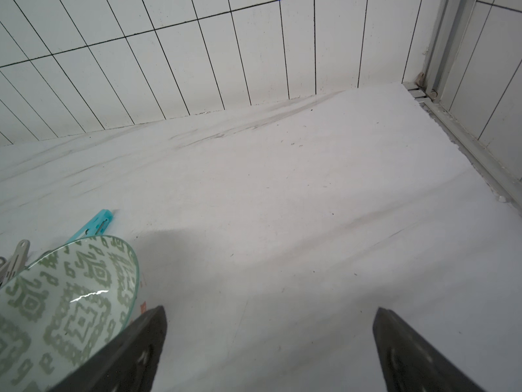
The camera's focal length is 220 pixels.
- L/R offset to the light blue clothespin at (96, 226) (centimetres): left by 20.3
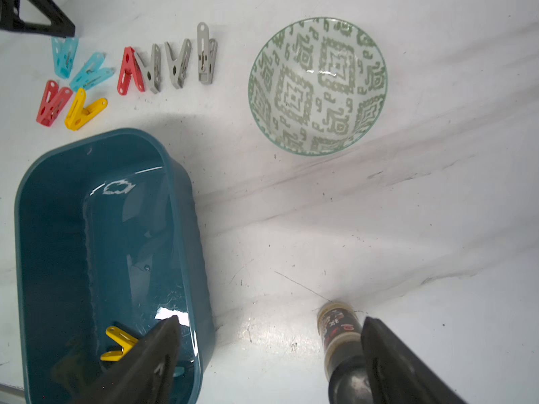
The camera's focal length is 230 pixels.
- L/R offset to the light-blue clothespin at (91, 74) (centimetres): left by 23.4
